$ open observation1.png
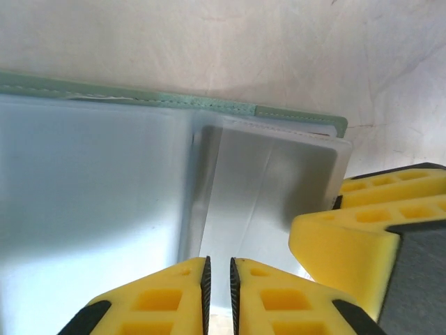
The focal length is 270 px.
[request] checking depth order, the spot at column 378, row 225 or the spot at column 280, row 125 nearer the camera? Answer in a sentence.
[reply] Measured from the camera, the closer of the spot at column 378, row 225 and the spot at column 280, row 125 is the spot at column 378, row 225.
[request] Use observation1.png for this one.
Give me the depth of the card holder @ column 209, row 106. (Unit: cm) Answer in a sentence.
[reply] Looking through the camera, the card holder @ column 209, row 106 is about 10.8 cm away.
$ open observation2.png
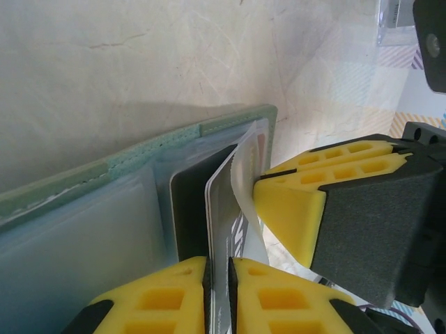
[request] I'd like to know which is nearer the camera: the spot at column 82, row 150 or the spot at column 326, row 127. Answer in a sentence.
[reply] The nearer to the camera, of the spot at column 82, row 150 and the spot at column 326, row 127, is the spot at column 82, row 150.
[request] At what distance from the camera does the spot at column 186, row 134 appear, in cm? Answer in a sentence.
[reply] The image puts the spot at column 186, row 134 at a depth of 9.7 cm.
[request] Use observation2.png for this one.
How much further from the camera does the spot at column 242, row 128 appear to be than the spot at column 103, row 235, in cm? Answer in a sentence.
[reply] The distance from the camera to the spot at column 242, row 128 minus the distance to the spot at column 103, row 235 comes out to 4.4 cm.
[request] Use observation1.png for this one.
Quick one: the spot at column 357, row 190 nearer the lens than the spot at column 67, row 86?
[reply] No
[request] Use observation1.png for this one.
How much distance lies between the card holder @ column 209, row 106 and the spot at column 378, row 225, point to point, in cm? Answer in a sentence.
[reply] The real-world distance between the card holder @ column 209, row 106 and the spot at column 378, row 225 is approximately 7.2 cm.
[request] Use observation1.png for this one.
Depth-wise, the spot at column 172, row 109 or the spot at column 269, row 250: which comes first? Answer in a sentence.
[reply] Looking at the spot at column 172, row 109 and the spot at column 269, row 250, the camera sits closer to the spot at column 172, row 109.
